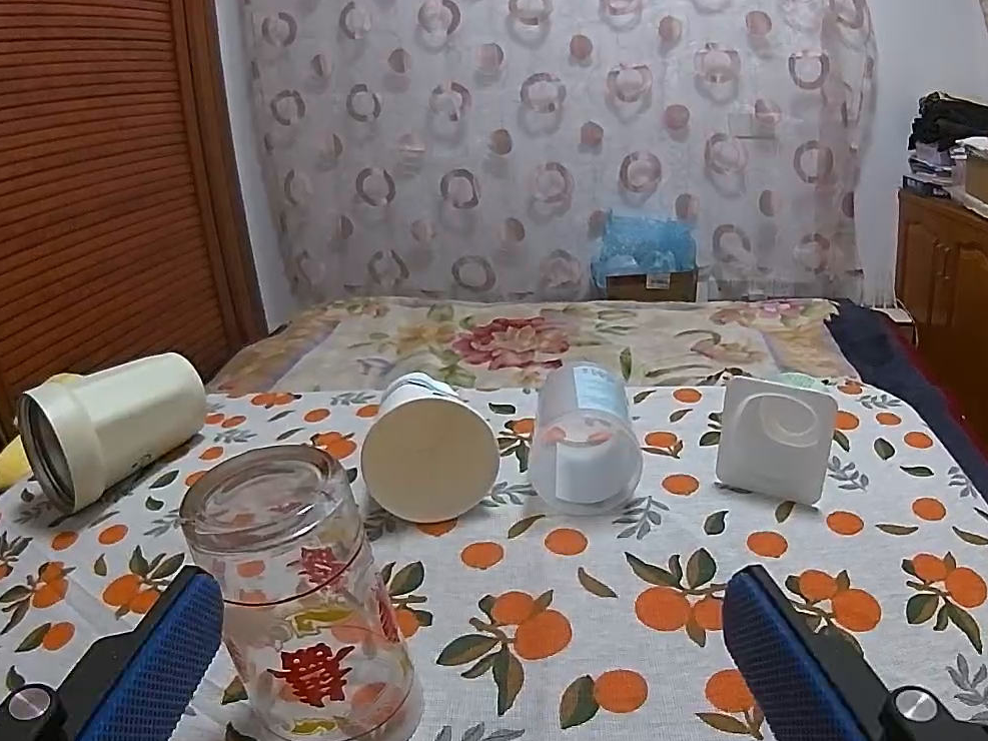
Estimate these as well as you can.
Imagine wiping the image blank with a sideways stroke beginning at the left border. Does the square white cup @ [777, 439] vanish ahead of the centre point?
no
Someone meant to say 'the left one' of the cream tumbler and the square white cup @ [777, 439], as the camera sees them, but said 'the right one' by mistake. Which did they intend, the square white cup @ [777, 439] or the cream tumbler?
the cream tumbler
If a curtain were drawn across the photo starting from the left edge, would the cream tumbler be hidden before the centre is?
yes
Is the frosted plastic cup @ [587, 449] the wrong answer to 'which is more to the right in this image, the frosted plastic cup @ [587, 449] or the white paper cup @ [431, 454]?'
no
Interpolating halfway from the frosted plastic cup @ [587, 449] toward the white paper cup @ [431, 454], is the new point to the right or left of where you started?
left
